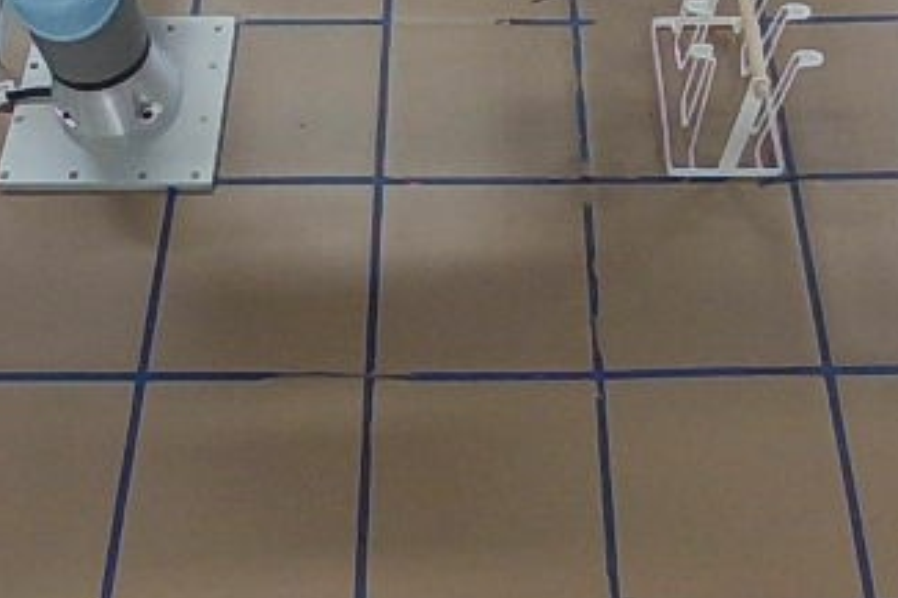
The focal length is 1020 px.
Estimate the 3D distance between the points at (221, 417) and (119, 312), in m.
0.170
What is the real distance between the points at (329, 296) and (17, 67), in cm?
51.0
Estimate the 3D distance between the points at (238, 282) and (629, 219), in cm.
44.2
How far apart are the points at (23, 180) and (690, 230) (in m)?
0.769
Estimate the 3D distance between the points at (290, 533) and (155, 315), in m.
0.284
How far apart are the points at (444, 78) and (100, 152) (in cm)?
41.7
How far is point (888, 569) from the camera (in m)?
0.958
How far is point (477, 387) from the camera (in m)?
1.054
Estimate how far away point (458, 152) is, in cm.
119.7
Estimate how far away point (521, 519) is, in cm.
98.7
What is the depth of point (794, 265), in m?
1.120
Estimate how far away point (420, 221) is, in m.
1.151
